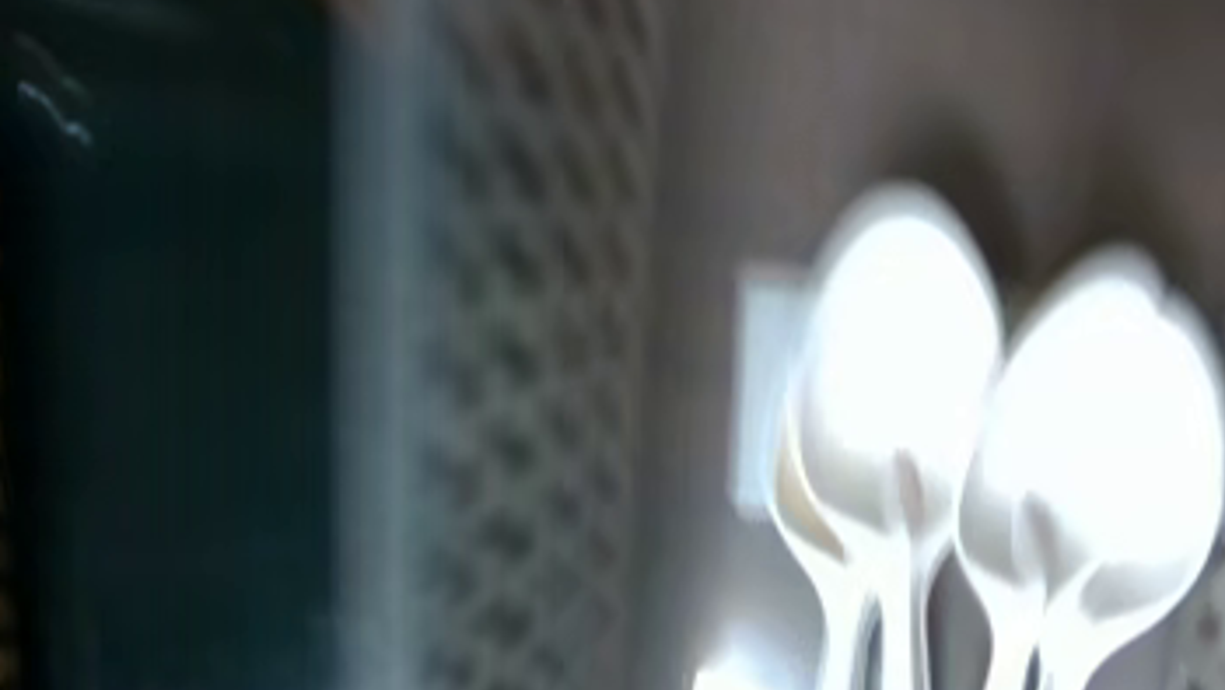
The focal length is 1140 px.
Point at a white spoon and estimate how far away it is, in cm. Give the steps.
Location: (1118, 450)
Edges: (1027, 542), (1212, 542)
Span in the image = 1212 - 1027 = 185 px
Physical span ≈ 3.2 cm
Depth = focal length * physical span / span in the image = 1140 * 3.2 / 185 = 19.7 cm
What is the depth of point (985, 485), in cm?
21.1
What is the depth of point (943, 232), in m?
0.196
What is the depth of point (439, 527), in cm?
21.6
